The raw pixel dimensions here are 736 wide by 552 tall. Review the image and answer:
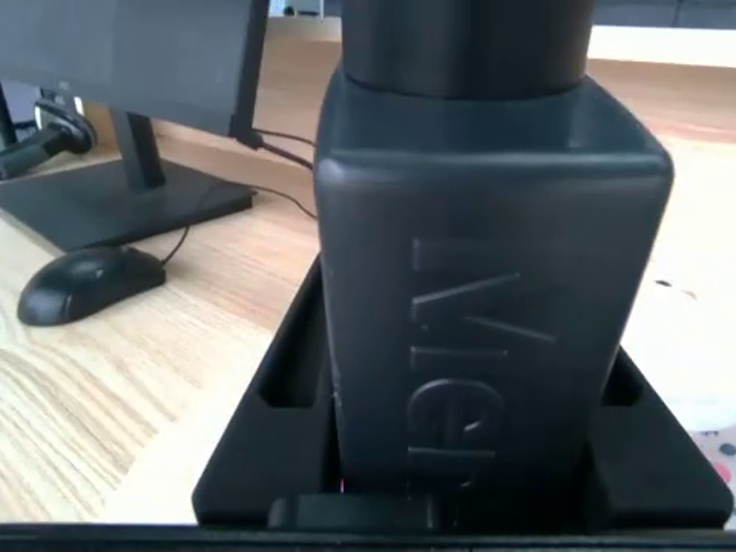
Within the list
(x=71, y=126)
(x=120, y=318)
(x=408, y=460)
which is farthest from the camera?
(x=71, y=126)

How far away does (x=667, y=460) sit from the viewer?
69mm

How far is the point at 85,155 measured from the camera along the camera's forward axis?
63.4cm

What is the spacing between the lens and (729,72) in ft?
1.032

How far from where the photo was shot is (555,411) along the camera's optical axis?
0.065 meters

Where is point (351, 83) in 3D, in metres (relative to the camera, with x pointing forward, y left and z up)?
(0.062, 0.002, 0.024)

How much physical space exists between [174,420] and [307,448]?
16.6cm

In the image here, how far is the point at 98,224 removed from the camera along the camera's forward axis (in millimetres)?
398

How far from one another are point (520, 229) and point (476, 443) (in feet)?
0.111

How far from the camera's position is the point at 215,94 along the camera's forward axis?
329 millimetres

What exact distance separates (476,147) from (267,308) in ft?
0.859

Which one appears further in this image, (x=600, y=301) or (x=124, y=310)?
(x=124, y=310)

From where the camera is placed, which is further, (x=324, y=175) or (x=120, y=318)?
(x=120, y=318)

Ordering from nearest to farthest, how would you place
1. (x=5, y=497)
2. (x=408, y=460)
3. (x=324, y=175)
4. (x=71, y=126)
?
1. (x=324, y=175)
2. (x=408, y=460)
3. (x=5, y=497)
4. (x=71, y=126)

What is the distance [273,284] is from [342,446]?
0.261 metres

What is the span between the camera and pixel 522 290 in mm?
54

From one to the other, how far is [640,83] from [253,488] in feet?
1.293

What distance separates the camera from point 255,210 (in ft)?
1.466

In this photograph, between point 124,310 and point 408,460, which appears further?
point 124,310

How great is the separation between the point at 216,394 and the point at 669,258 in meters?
0.356

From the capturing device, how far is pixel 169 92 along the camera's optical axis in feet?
1.159

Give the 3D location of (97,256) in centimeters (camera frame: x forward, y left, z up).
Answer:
(31.3, 16.5, 1.2)

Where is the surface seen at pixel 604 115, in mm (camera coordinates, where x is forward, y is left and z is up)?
(54, -27, 18)
